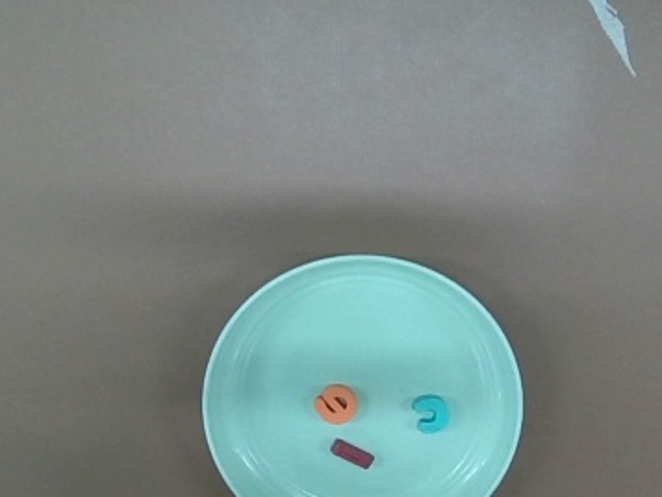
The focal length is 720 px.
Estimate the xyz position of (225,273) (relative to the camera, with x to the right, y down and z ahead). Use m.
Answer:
(-0.066, 0.016, 0.456)

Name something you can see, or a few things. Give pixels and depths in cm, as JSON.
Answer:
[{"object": "green plate", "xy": [269, 336], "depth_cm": 45.3}]

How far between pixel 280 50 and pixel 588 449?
32.1 centimetres

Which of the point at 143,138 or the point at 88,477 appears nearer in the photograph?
the point at 143,138

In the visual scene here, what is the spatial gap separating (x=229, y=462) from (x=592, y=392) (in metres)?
0.239

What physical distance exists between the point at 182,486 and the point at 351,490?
0.115m

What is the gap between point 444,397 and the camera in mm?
456

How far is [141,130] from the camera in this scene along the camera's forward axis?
1.459 ft

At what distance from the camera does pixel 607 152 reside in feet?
1.416

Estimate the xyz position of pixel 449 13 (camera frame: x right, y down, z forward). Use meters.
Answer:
(0.069, -0.136, 0.425)

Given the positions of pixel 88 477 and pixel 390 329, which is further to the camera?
pixel 88 477

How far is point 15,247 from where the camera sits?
0.460 m

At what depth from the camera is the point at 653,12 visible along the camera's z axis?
41.8cm

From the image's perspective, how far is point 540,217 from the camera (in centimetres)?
44.0

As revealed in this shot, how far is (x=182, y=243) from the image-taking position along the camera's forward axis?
0.454 meters

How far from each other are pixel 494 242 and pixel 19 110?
29.9 cm

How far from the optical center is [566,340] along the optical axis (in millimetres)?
451
